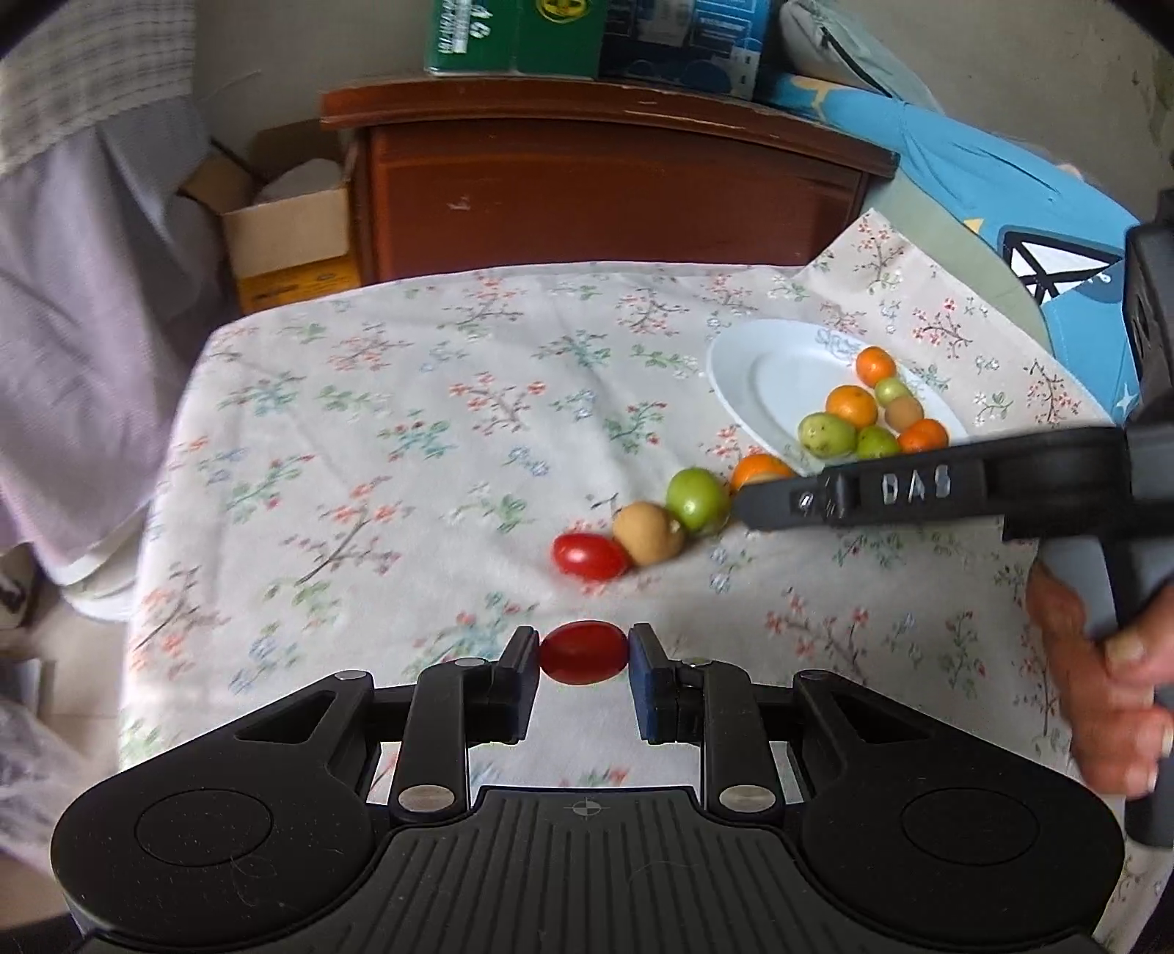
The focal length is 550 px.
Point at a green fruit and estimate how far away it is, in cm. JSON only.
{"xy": [695, 497], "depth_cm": 24.2}
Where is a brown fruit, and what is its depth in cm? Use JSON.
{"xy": [646, 532], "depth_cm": 22.7}
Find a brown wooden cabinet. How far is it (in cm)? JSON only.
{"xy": [607, 192], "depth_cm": 37.4}
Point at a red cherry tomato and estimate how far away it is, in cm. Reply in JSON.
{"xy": [585, 654], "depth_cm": 14.4}
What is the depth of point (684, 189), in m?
0.389
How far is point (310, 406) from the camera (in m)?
0.289
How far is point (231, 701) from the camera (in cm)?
16.8
